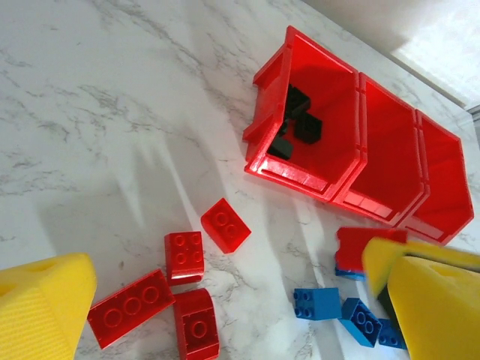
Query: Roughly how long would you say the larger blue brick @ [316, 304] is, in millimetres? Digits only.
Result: 50
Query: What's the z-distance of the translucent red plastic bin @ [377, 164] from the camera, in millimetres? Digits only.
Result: 458
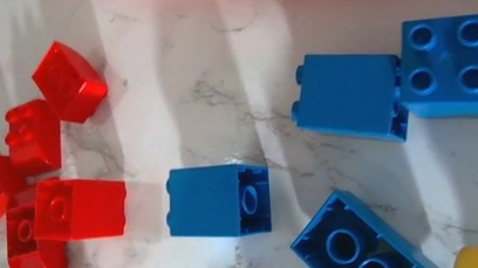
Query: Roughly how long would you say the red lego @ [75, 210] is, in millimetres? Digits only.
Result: 48
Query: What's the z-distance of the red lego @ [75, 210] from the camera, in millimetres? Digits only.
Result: 242
